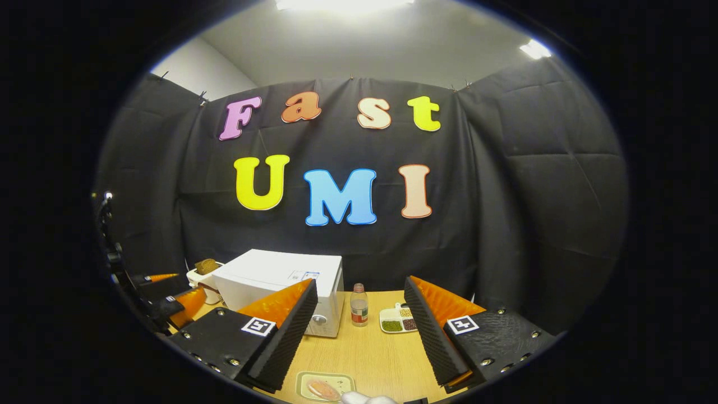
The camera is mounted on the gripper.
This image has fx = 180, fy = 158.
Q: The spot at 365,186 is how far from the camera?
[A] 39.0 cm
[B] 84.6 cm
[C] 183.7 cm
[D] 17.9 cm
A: B
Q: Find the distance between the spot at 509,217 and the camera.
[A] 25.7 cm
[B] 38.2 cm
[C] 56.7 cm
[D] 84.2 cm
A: C
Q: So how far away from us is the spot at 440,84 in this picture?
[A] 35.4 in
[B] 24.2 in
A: A
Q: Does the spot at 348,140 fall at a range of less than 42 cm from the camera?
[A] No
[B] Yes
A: A
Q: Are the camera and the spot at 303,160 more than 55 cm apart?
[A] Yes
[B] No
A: A
